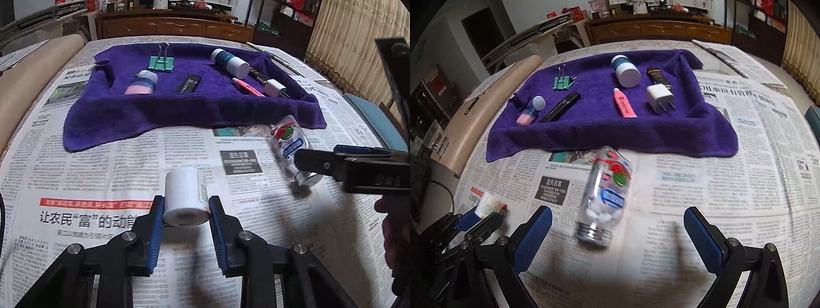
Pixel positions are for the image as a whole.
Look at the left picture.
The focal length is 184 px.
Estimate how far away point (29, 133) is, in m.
0.178
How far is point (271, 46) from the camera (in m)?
2.007
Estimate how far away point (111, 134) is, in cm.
18.0
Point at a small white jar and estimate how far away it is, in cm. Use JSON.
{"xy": [186, 197], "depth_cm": 10.3}
